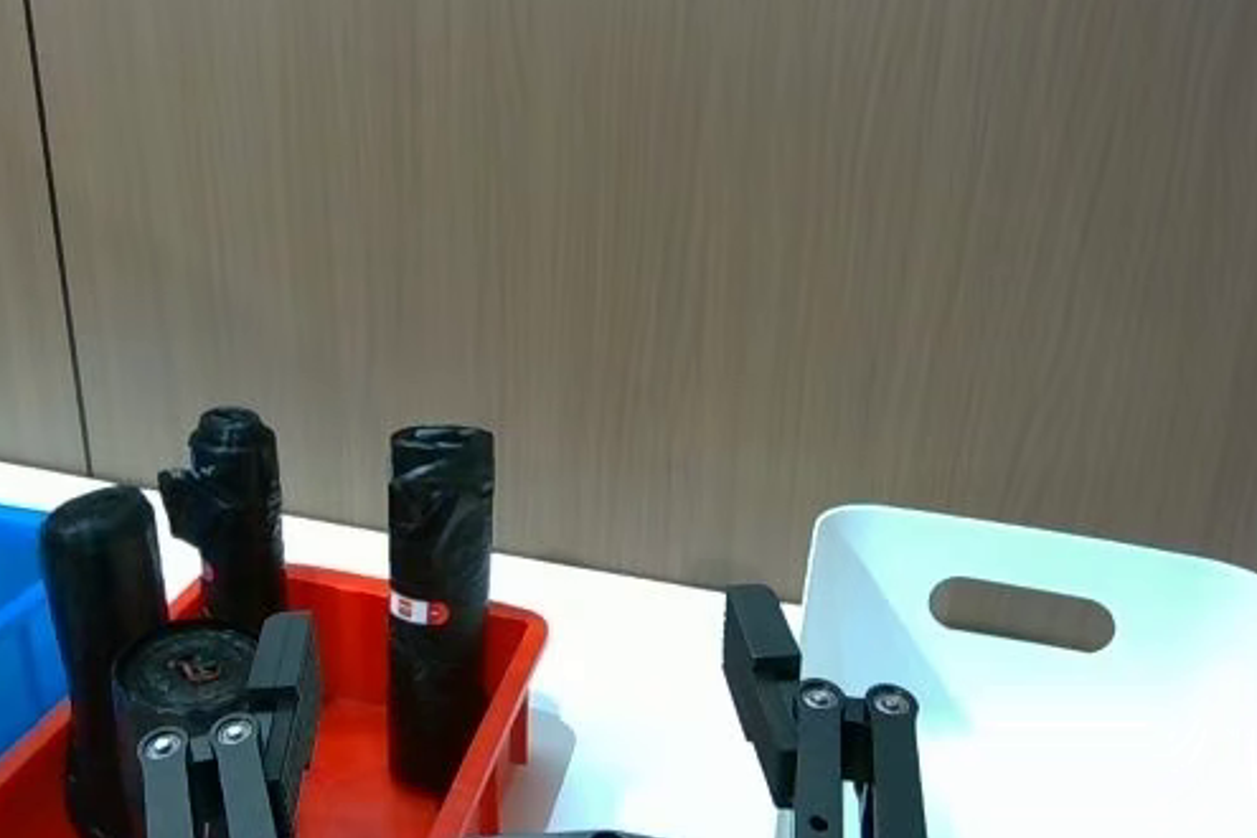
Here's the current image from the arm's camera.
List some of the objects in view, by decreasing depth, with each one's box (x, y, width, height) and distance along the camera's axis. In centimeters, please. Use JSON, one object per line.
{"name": "black plastic roll", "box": [157, 406, 127, 231], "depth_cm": 44.7}
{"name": "black plastic roll", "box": [389, 427, 106, 365], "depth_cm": 42.0}

